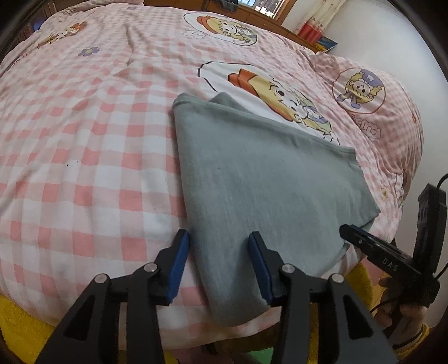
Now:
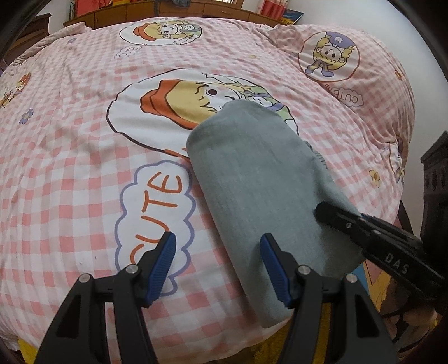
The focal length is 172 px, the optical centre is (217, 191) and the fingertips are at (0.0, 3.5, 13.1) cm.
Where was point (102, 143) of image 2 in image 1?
[208, 94]
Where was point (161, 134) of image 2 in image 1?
[257, 108]
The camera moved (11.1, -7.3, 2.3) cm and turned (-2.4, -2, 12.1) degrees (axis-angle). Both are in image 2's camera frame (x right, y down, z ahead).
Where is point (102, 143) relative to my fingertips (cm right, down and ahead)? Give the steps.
Match in image 1: (208, 94)
Lens distortion: too large to triangulate
Estimated depth ~ 17.4 cm
Right of the camera ~ -14.4 cm
Down from the camera ~ -6.0 cm
From the fingertips = (right, down, depth) - fingertips = (-14.4, -6.0, 17.4) - (0.0, 3.5, 13.1) = (-14.4, -9.5, 4.3) cm
Between the fingers? no
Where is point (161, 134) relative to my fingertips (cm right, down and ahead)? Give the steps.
Match in image 1: (257, 108)
Lens distortion: too large to triangulate
Estimated depth ~ 20.0 cm
Right of the camera ~ -7.0 cm
Down from the camera ~ -7.1 cm
From the fingertips = (right, down, depth) - fingertips = (-7.0, -7.1, 20.0) - (0.0, 3.5, 13.1) = (-7.0, -10.6, 6.9) cm
Between the fingers? no
